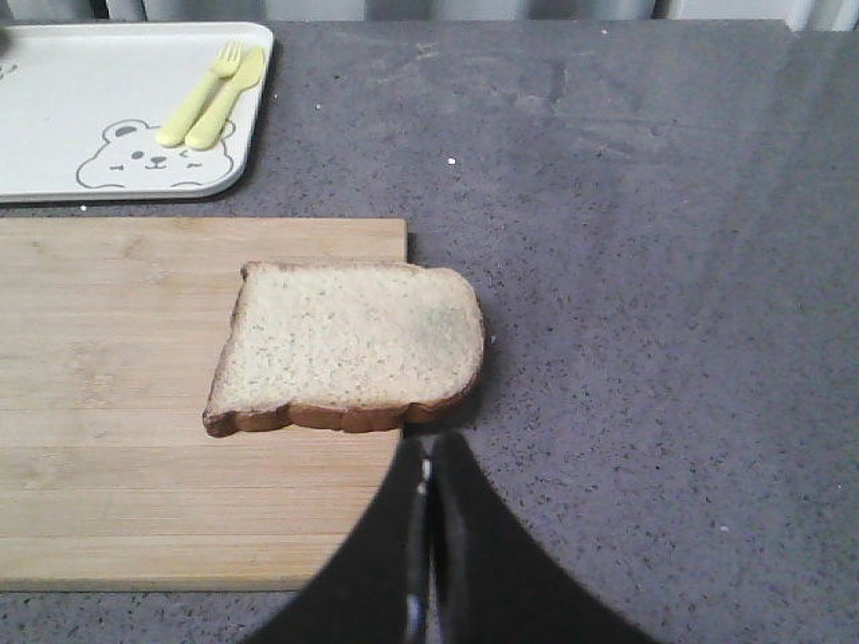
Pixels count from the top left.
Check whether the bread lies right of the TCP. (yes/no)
No

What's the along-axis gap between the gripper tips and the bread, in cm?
22cm

